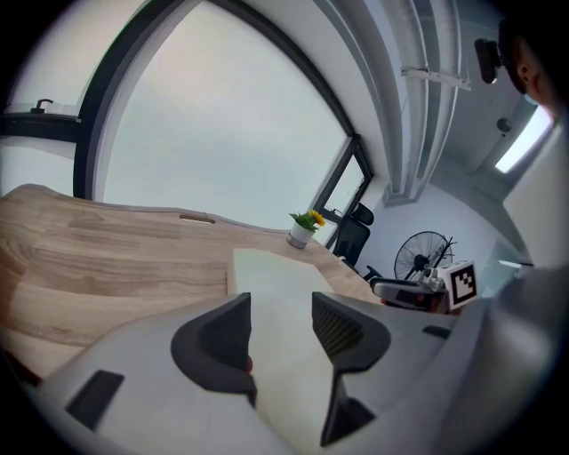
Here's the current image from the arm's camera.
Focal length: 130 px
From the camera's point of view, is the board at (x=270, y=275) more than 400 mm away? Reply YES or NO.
NO
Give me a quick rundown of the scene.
Fisheye view past two dark gripper fingers toward a wood-grain tabletop beside large frosted windows with dark frames. A small potted plant sits by the window, with a dark chair behind it. On the right there's a black fan, a black-and-white square marker and white pipes overhead.
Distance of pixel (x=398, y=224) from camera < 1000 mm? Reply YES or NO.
NO
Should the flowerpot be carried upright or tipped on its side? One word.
Upright
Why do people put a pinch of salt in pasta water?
It seasons the pasta as it cooks.
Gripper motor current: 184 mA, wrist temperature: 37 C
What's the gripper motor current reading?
184 mA
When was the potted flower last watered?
Can't tell that from a photo.
